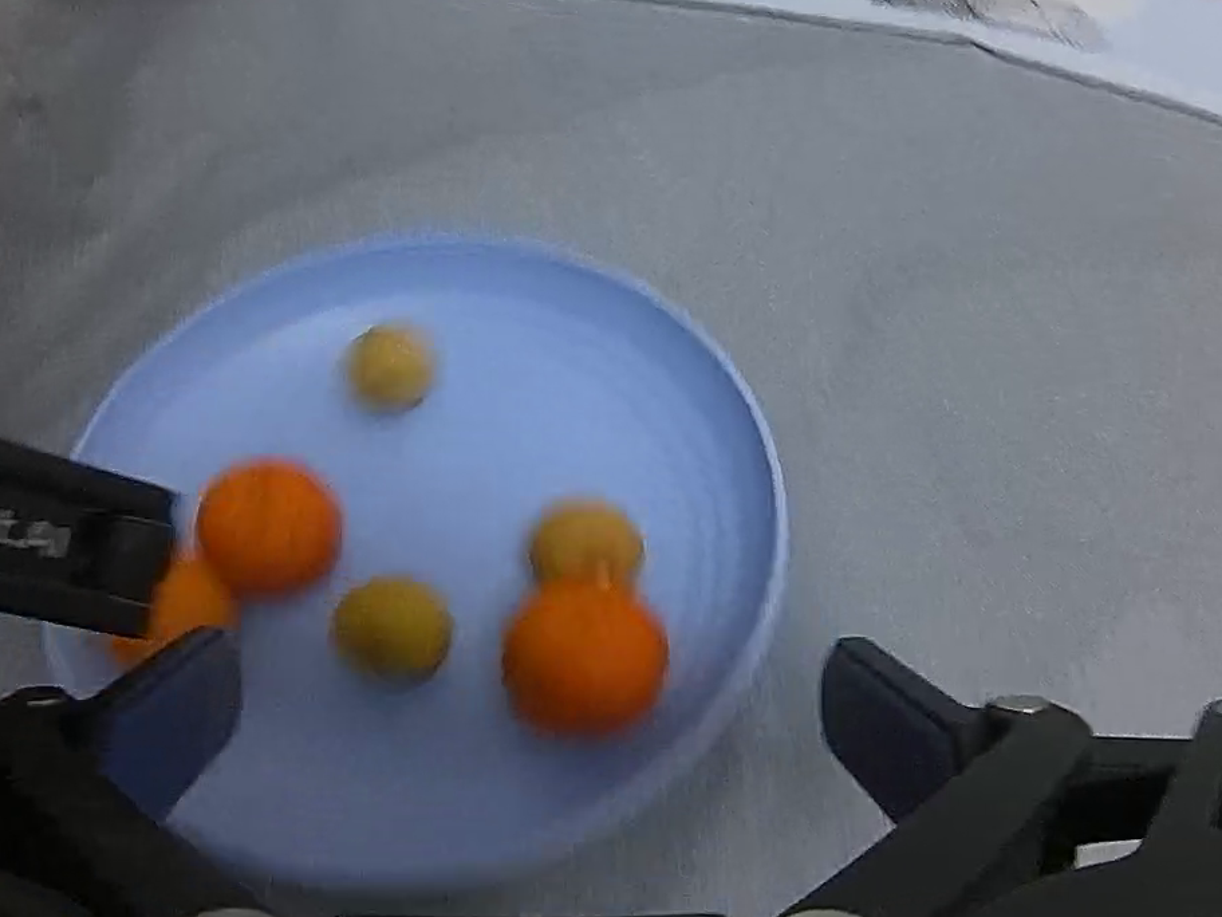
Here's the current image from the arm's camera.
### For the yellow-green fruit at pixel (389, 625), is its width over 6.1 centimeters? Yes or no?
no

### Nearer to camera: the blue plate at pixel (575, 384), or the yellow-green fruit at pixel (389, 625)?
Looks like the yellow-green fruit.

